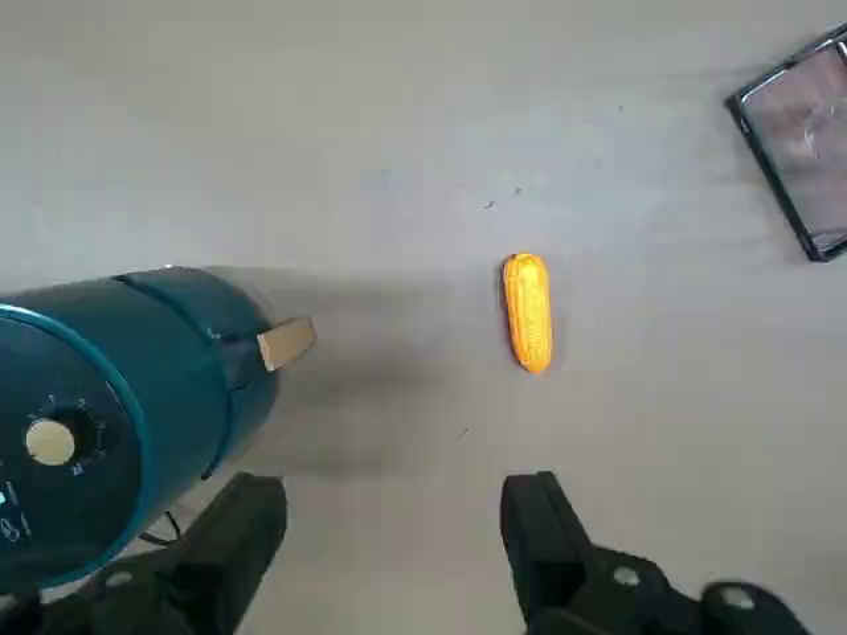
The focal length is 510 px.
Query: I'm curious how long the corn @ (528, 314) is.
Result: 13.2 centimetres
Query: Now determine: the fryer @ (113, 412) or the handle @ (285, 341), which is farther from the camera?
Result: The handle
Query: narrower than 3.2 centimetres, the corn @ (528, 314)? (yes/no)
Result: No
